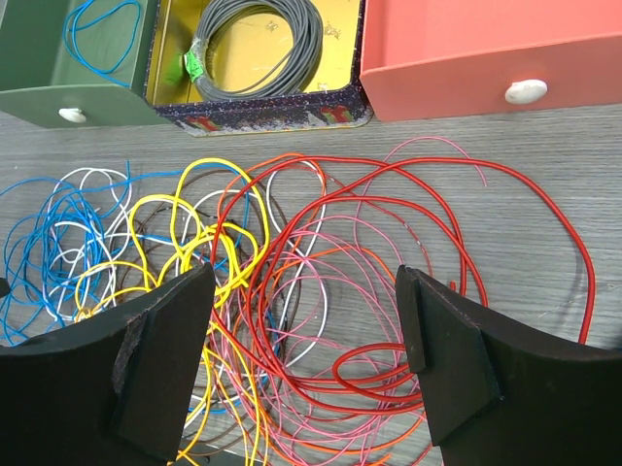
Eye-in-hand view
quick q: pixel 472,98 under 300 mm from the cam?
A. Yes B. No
A
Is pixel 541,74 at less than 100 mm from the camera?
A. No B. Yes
A
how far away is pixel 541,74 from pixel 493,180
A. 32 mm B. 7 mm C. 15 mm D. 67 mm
D
